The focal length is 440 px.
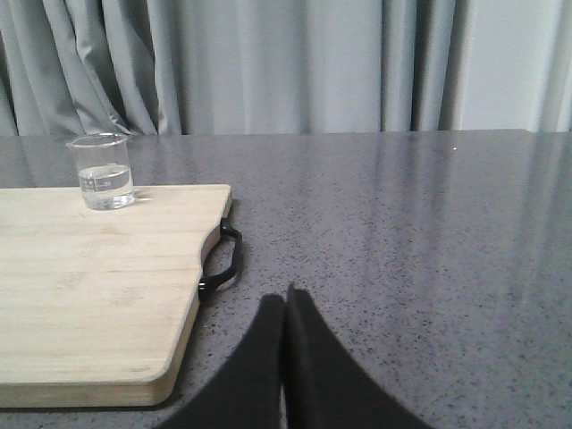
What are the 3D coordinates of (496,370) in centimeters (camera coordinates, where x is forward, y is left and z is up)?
(23.1, -10.8, -8.6)

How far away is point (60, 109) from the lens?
753 millimetres

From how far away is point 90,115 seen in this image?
76.2 centimetres

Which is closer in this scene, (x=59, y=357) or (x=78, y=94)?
(x=59, y=357)

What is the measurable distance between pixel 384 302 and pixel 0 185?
0.480 m

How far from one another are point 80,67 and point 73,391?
63.6 cm

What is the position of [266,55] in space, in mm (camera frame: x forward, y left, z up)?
(714, 37, 243)

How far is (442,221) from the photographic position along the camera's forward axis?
407mm

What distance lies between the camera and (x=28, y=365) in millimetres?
213

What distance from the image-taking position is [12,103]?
76.8 cm

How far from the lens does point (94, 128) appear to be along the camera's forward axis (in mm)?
773

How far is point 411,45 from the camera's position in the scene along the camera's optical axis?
711mm

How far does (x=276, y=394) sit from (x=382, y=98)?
729mm

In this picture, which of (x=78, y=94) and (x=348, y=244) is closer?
(x=348, y=244)

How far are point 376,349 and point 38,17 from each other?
73.8 centimetres

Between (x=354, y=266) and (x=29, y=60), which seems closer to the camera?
(x=354, y=266)

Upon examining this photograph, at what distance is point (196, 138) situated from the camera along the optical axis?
739 mm
